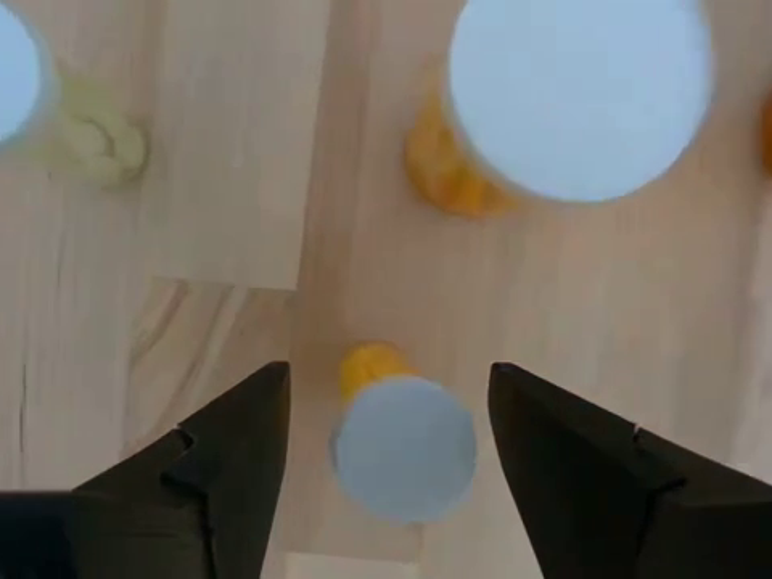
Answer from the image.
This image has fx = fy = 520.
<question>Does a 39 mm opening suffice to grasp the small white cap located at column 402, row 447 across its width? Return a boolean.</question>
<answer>True</answer>
